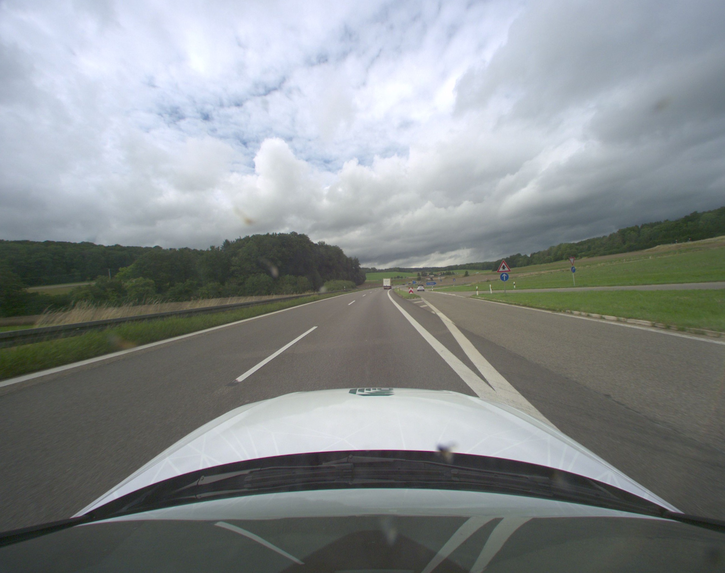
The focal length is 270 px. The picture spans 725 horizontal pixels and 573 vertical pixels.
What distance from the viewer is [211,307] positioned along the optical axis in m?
11.6

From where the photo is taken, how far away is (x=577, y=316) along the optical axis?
37.0ft

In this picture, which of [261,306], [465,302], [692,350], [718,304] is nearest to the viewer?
[692,350]

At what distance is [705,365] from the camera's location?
4.69 m

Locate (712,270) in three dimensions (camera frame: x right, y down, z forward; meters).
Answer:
(32.66, -1.33, 25.65)

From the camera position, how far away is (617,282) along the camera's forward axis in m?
29.5

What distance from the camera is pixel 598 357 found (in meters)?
5.38

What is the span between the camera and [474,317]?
11.9 meters

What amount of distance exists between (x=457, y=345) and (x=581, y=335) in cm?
369

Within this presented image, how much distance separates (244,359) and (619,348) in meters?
8.20

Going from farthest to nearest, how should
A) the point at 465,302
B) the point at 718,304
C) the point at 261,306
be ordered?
the point at 465,302 → the point at 261,306 → the point at 718,304

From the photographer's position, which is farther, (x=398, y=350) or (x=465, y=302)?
(x=465, y=302)

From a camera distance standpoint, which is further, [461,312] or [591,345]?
[461,312]

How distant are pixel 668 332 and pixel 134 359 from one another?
1336cm

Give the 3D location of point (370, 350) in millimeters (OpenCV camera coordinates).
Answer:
(69, 1550, 6548)

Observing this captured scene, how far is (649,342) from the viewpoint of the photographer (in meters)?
6.44

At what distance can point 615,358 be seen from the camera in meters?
5.23

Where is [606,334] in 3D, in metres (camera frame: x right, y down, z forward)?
(6.62, 1.35, 7.50)

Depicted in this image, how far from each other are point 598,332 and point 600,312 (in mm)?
4176

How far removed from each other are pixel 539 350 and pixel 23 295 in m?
128

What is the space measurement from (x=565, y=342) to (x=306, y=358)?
629 cm

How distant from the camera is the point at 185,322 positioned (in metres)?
9.46

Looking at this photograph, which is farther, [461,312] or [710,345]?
[461,312]
